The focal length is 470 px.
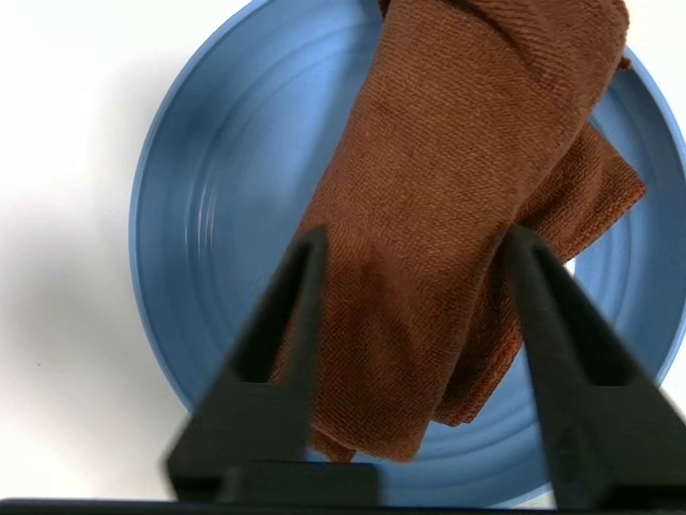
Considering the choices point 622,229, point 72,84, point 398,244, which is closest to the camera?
point 398,244

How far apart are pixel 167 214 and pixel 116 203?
1.74 inches

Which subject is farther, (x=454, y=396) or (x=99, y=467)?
(x=99, y=467)

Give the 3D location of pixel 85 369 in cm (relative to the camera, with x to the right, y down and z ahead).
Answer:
(-12.7, 5.6, 23.8)

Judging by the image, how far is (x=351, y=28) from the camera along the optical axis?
0.184 metres

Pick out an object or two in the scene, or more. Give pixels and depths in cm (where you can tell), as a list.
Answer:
- plate (214, 179): 20.2 cm
- cloth (456, 143)

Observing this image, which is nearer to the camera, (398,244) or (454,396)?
(398,244)

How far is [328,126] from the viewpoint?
19.4cm

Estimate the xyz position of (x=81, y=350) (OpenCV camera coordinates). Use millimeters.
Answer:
(-129, 46, 237)

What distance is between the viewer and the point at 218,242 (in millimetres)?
206

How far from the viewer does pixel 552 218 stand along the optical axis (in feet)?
0.491

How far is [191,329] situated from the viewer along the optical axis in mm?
202

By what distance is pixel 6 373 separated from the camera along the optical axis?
249 millimetres

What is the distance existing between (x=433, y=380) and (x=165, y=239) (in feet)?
0.410

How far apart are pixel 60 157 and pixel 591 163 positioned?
0.764ft

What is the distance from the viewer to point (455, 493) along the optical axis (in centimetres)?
17.6

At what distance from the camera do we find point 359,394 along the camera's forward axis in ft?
0.476

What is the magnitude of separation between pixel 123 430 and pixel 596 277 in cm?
22.9
